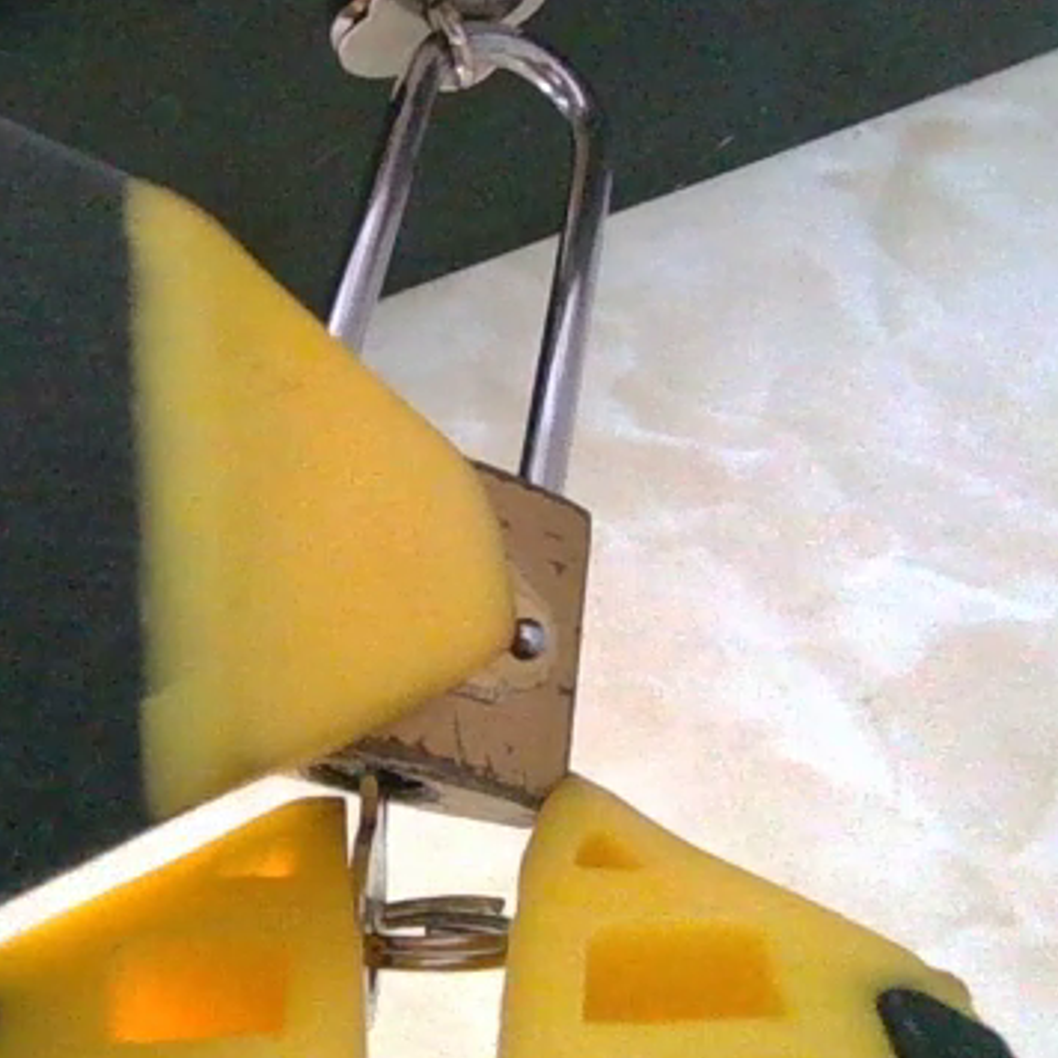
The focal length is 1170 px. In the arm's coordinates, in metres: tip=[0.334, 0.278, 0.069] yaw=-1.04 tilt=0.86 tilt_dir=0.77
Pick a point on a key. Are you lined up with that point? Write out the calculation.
Key: pixel (370, 845)
Spot straight below the gripper: (409, 867)
Gap right in the picture ≈ 0.001 m
Gap up in the picture ≈ 0.002 m
Picture right, in the arm's axes = (cos(yaw), sin(yaw)) = (cos(-1.04), sin(-1.04)) = (0.506, -0.862)
Picture up, in the arm's axes = (-sin(yaw), cos(yaw)) = (0.862, 0.506)
Move = gap right × picture right + gap up × picture up = 0.001 × (0.506, -0.862) + 0.002 × (0.862, 0.506) = (0.002, 0.000) m
Target = tip + move = (0.334, 0.278) + (0.002, 0.000) = (0.336, 0.278) m
Distance to move = √(0.002² + 0.000²) = 0.002 m
Lined up (within 0.02 m)? 0.002 < 0.02, so yes
